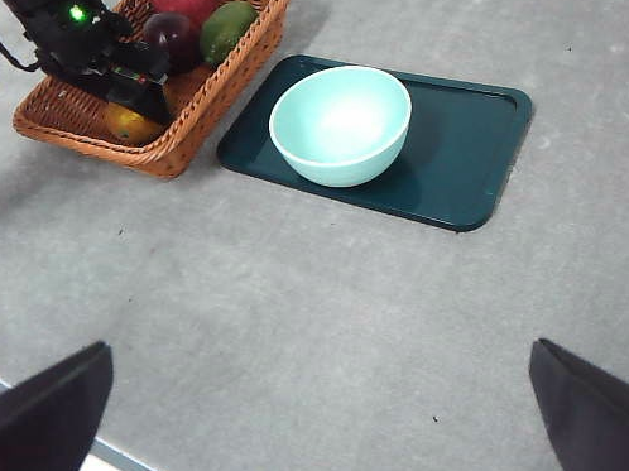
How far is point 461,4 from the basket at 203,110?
0.310 m.
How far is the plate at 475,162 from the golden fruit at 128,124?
0.320 m.
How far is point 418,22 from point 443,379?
0.399 m.
